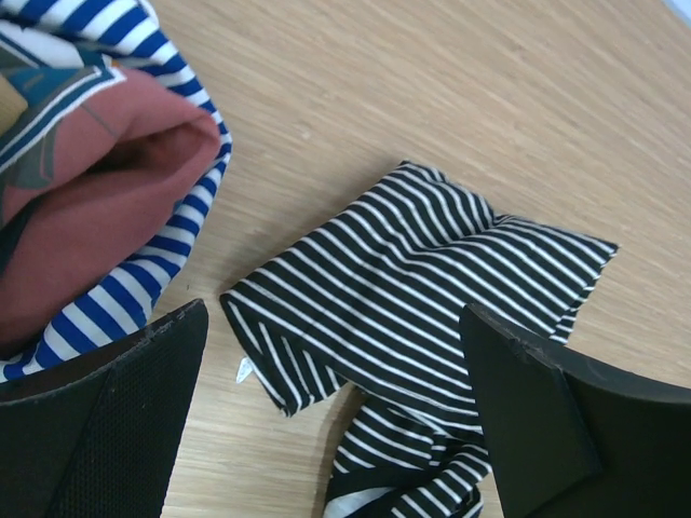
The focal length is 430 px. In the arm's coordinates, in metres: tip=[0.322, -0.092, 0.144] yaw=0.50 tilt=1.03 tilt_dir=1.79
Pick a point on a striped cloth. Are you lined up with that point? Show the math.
Striped cloth: pixel (358, 304)
Going straight down, the gripper lands at: (264, 307)
Gap right in the picture ≈ 0.056 m
Gap up in the picture ≈ 0.002 m
Picture right, in the arm's axes = (cos(yaw), sin(yaw)) = (cos(0.50), sin(0.50)) = (0.878, 0.479)
Picture up, in the arm's axes = (-sin(yaw), cos(yaw)) = (-0.479, 0.878)
Move = gap right × picture right + gap up × picture up = 0.056 × (0.878, 0.479) + 0.002 × (-0.479, 0.878) = (0.048, 0.029) m
Target = tip + move = (0.322, -0.092) + (0.048, 0.029) = (0.370, -0.063) m
Distance to move = √(0.048² + 0.029²) = 0.056 m
Lined up (within 0.02 m)? 0.056 ≥ 0.02, so no
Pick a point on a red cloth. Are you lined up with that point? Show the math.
Red cloth: pixel (131, 151)
Going straight down, the gripper lands at: (264, 307)
Gap right in the picture ≈ -0.068 m
Gap up in the picture ≈ 0.057 m
Picture right, in the arm's axes = (cos(yaw), sin(yaw)) = (cos(0.50), sin(0.50)) = (0.878, 0.479)
Picture up, in the arm's axes = (-sin(yaw), cos(yaw)) = (-0.479, 0.878)
Move = gap right × picture right + gap up × picture up = -0.068 × (0.878, 0.479) + 0.057 × (-0.479, 0.878) = (-0.087, 0.017) m
Target = tip + move = (0.322, -0.092) + (-0.087, 0.017) = (0.235, -0.075) m
Distance to move = √((-0.087)² + 0.017²) = 0.089 m
Lined up (within 0.02 m)? 0.089 ≥ 0.02, so no
